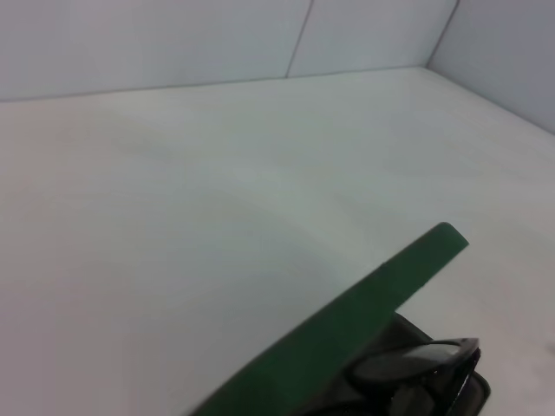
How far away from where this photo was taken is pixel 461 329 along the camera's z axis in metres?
0.326

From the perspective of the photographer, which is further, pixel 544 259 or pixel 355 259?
pixel 544 259

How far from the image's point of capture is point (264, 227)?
34.6 centimetres

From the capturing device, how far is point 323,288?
1.033 ft

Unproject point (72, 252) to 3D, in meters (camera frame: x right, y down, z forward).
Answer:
(-0.102, 0.022, 0.273)

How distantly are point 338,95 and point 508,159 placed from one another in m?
0.215

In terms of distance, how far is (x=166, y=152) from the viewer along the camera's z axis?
1.259 ft

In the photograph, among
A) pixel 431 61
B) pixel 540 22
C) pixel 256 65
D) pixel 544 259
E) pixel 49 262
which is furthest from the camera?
pixel 431 61

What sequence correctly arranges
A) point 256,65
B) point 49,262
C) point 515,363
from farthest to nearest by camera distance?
point 256,65 → point 515,363 → point 49,262

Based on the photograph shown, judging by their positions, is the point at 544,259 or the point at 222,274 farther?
the point at 544,259

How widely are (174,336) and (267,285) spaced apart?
0.226 feet

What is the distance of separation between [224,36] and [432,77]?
0.465m

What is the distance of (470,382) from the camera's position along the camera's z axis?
0.263 metres

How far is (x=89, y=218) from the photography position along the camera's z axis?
0.298 metres

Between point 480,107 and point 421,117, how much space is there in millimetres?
189

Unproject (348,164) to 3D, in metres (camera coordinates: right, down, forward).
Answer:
(0.068, -0.041, 0.471)

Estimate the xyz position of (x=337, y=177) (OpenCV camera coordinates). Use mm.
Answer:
(55, -28, 443)

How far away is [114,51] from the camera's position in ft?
1.334

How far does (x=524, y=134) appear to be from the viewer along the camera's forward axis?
0.742m

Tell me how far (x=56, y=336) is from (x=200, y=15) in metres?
0.312

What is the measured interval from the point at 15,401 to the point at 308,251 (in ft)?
0.624

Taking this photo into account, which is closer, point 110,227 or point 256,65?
point 110,227

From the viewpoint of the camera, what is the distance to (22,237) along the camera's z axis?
26.9cm
